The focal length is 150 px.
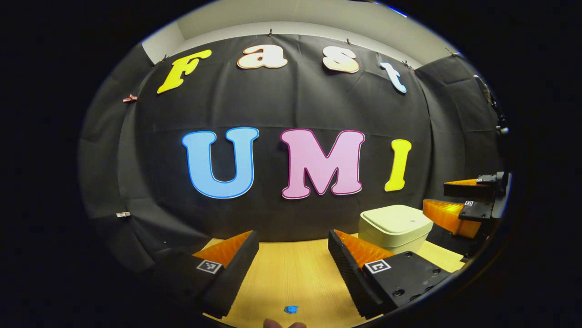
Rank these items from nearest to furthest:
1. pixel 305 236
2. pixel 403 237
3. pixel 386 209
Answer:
pixel 403 237 → pixel 386 209 → pixel 305 236

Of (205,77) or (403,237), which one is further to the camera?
(205,77)

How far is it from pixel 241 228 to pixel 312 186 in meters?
0.401

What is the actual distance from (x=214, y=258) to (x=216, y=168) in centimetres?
51.5

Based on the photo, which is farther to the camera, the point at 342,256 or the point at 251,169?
the point at 251,169

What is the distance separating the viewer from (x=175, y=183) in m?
0.510

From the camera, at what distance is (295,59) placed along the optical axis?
533 mm

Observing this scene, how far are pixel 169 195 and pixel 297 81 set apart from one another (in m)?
0.849

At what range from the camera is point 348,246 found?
100 mm

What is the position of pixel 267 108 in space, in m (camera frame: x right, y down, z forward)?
(-0.096, -0.274, 0.536)

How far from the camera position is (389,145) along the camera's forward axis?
61.0 centimetres

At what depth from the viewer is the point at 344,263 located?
0.082m

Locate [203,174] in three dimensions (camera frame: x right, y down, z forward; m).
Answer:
(-0.364, 0.030, 0.525)

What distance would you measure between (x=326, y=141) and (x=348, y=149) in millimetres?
107

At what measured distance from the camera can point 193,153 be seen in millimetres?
510

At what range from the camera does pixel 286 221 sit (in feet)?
2.033

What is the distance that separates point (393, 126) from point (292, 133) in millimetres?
547

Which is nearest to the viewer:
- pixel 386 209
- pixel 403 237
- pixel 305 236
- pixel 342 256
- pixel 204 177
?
pixel 342 256

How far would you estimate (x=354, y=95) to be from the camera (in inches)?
22.83

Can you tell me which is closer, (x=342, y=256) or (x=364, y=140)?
(x=342, y=256)

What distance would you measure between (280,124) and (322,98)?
0.234m

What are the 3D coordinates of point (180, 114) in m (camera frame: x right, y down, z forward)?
(-0.518, -0.286, 0.488)

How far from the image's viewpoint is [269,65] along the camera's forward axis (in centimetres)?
51.8
